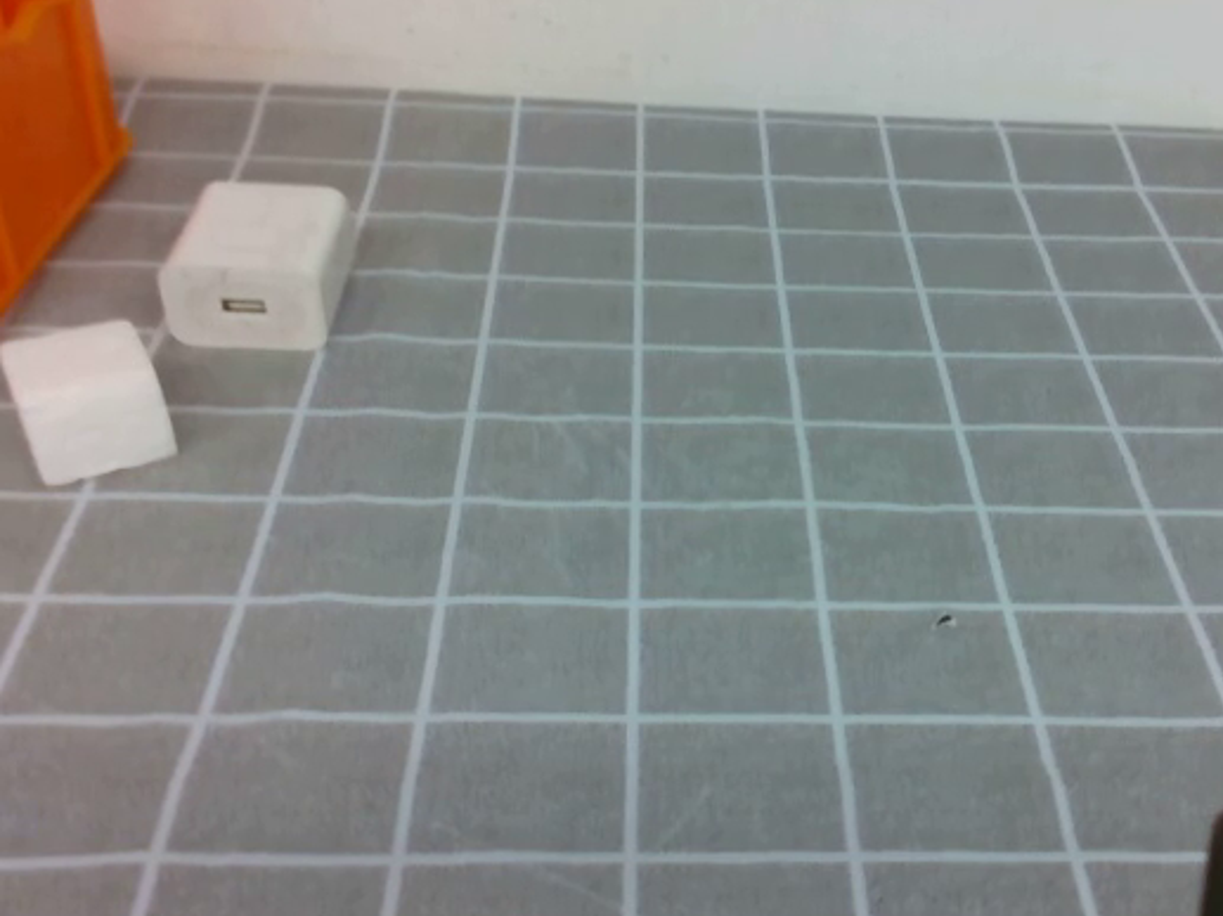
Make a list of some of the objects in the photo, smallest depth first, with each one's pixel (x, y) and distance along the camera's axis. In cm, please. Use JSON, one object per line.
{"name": "white cube", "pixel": [88, 401], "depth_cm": 36.6}
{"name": "white cube", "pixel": [254, 266], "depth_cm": 41.0}

